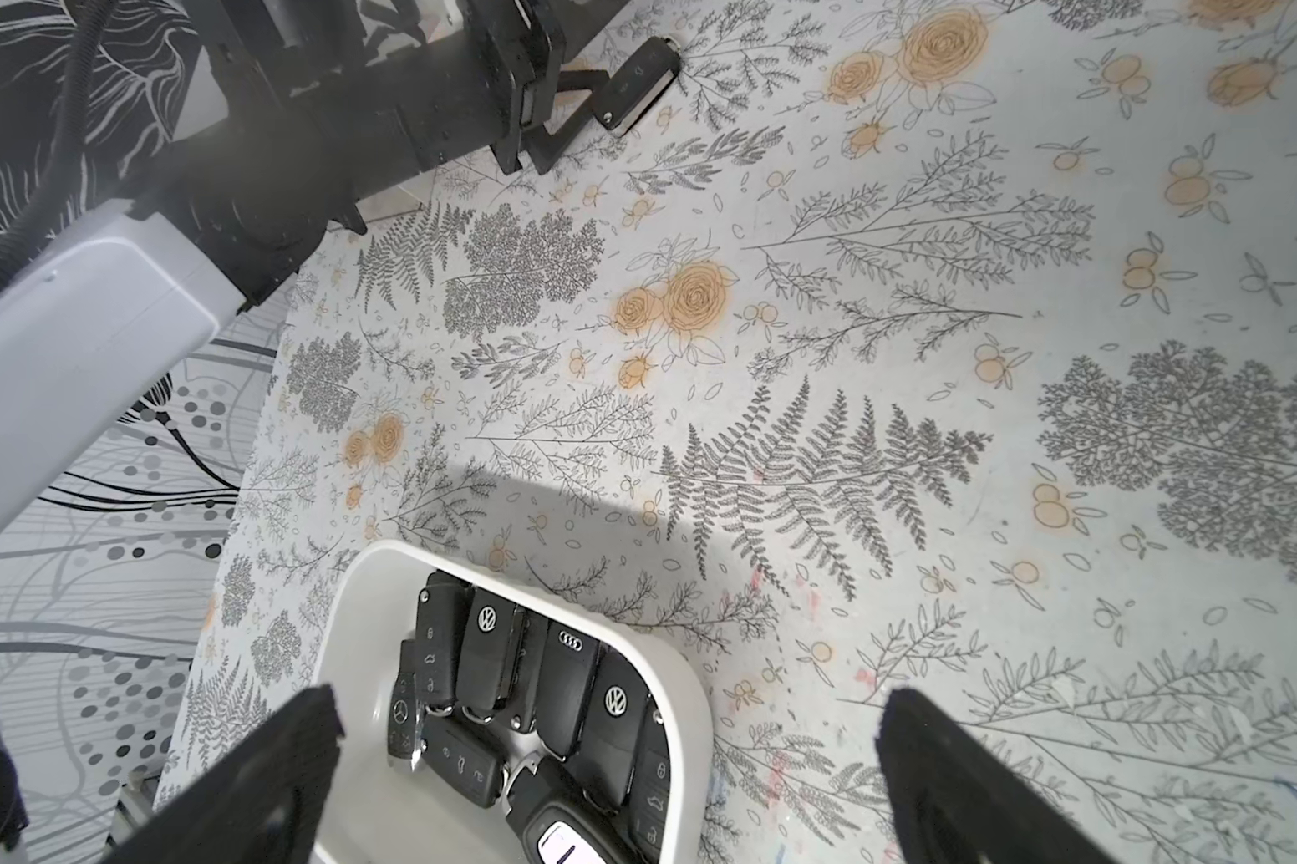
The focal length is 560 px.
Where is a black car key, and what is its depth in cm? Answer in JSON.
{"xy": [461, 752], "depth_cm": 33.7}
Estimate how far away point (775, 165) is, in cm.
32.9
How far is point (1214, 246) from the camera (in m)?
0.22
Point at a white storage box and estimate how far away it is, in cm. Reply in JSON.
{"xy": [406, 843], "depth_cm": 34.0}
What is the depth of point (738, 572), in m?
0.29
